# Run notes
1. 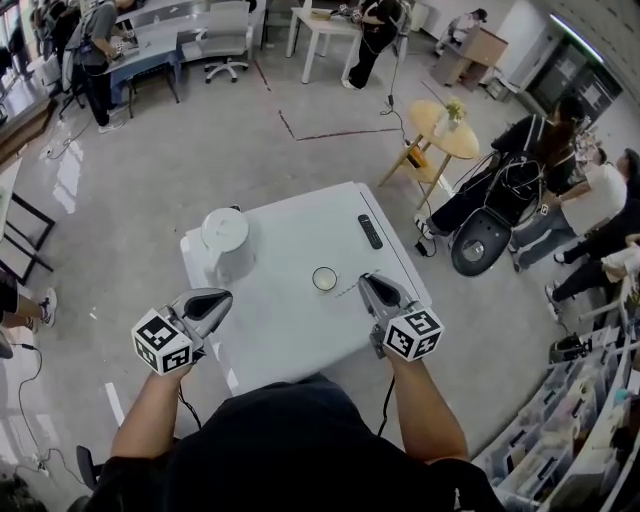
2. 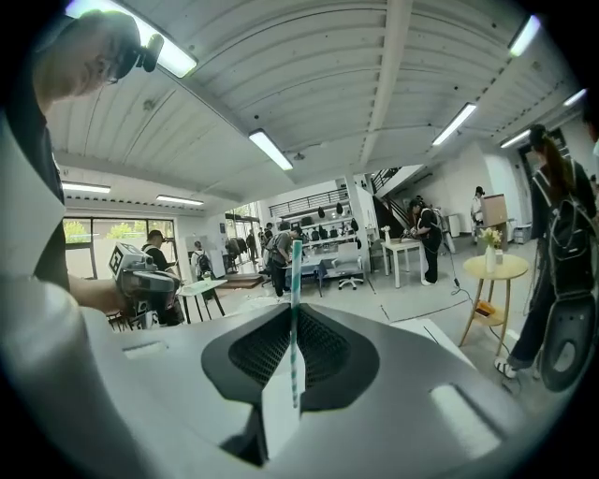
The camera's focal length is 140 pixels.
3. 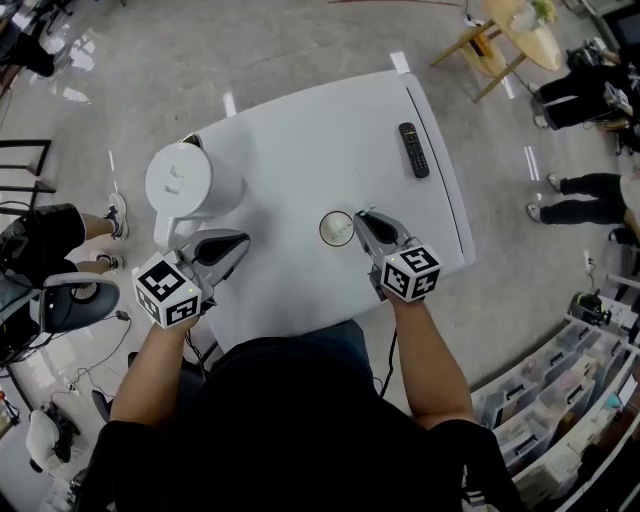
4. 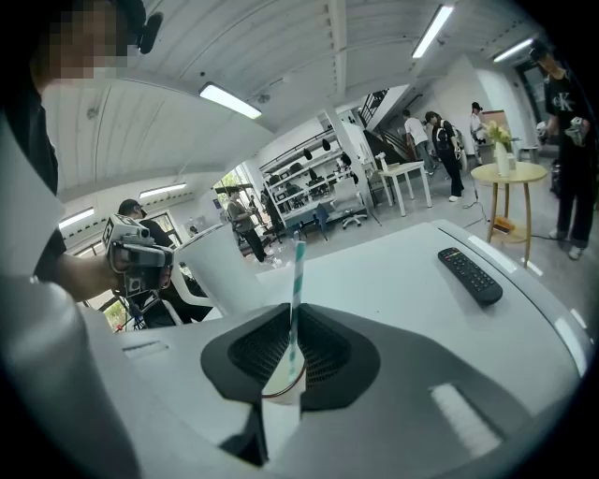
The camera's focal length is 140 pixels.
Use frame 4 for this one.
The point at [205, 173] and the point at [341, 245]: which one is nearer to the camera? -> point at [341, 245]
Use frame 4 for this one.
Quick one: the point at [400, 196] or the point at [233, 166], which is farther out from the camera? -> point at [233, 166]
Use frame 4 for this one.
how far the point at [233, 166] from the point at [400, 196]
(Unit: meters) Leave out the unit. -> 4.31
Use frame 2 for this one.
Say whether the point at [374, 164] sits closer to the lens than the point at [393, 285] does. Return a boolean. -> False
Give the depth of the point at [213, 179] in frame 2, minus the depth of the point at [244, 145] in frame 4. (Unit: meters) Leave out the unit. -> -0.45
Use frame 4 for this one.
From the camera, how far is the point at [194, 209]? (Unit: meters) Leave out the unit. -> 4.45
